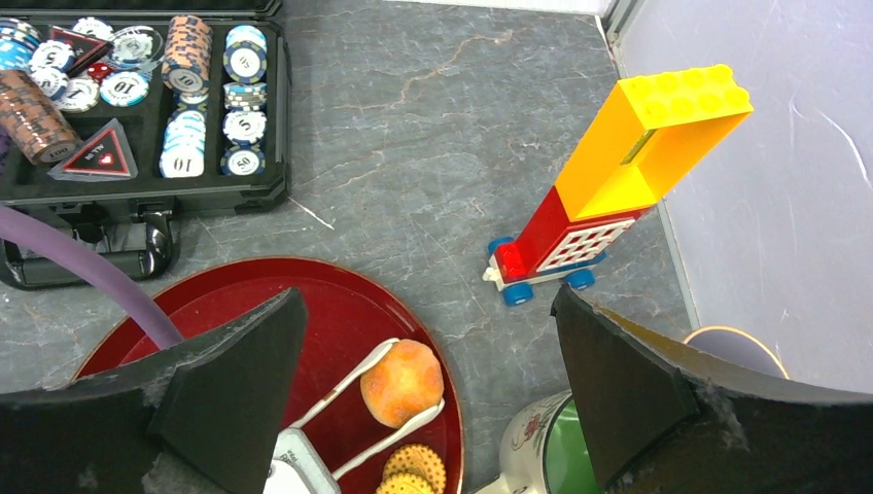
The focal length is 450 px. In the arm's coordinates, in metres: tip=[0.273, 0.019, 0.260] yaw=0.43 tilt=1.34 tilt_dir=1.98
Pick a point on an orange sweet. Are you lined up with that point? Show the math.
Orange sweet: at (402, 383)
Going straight down, the gripper lands at: (404, 388)
Offset right in the image ≈ -0.001 m
Offset up in the image ≈ 0.004 m
Image right, in the arm's axes = (cos(yaw), sin(yaw)) = (cos(0.43), sin(0.43)) = (0.909, 0.417)
Image up, in the arm's axes = (-sin(yaw), cos(yaw)) = (-0.417, 0.909)
Move = offset right × image right + offset up × image up = -0.001 × (0.909, 0.417) + 0.004 × (-0.417, 0.909) = (-0.003, 0.003) m
Goal = tip + move = (0.273, 0.019) + (-0.003, 0.003) = (0.270, 0.022) m
Length of the move = √((-0.003)² + 0.003²) = 0.004 m
Lined up (within 0.02 m)? 0.004 < 0.02, so yes
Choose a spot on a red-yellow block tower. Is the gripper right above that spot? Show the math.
Red-yellow block tower: at (671, 112)
Going straight down, the gripper lands at: (404, 388)
Offset right in the image ≈ 0.118 m
Offset up in the image ≈ 0.103 m
Image right, in the arm's axes = (cos(yaw), sin(yaw)) = (cos(0.43), sin(0.43)) = (0.909, 0.417)
Image up, in the arm's axes = (-sin(yaw), cos(yaw)) = (-0.417, 0.909)
Move = offset right × image right + offset up × image up = 0.118 × (0.909, 0.417) + 0.103 × (-0.417, 0.909) = (0.064, 0.143) m
Goal = tip + move = (0.273, 0.019) + (0.064, 0.143) = (0.337, 0.162) m
Length of the move = √(0.064² + 0.143²) = 0.157 m
Lined up (within 0.02 m)? 0.157 ≥ 0.02, so no
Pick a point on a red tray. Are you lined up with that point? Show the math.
Red tray: at (358, 316)
Going straight down, the gripper lands at: (404, 388)
Offset right in the image ≈ -0.041 m
Offset up in the image ≈ 0.067 m
Image right, in the arm's axes = (cos(yaw), sin(yaw)) = (cos(0.43), sin(0.43)) = (0.909, 0.417)
Image up, in the arm's axes = (-sin(yaw), cos(yaw)) = (-0.417, 0.909)
Move = offset right × image right + offset up × image up = -0.041 × (0.909, 0.417) + 0.067 × (-0.417, 0.909) = (-0.065, 0.044) m
Goal = tip + move = (0.273, 0.019) + (-0.065, 0.044) = (0.208, 0.063) m
Length of the move = √((-0.065)² + 0.044²) = 0.078 m
Lined up (within 0.02 m)? 0.078 ≥ 0.02, so no
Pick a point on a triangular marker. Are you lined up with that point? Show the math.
Triangular marker: at (101, 162)
Going straight down, the gripper lands at: (404, 388)
Offset right in the image ≈ -0.267 m
Offset up in the image ≈ 0.181 m
Image right, in the arm's axes = (cos(yaw), sin(yaw)) = (cos(0.43), sin(0.43)) = (0.909, 0.417)
Image up, in the arm's axes = (-sin(yaw), cos(yaw)) = (-0.417, 0.909)
Move = offset right × image right + offset up × image up = -0.267 × (0.909, 0.417) + 0.181 × (-0.417, 0.909) = (-0.318, 0.053) m
Goal = tip + move = (0.273, 0.019) + (-0.318, 0.053) = (-0.045, 0.072) m
Length of the move = √((-0.318)² + 0.053²) = 0.322 m
Lined up (within 0.02 m)? 0.322 ≥ 0.02, so no
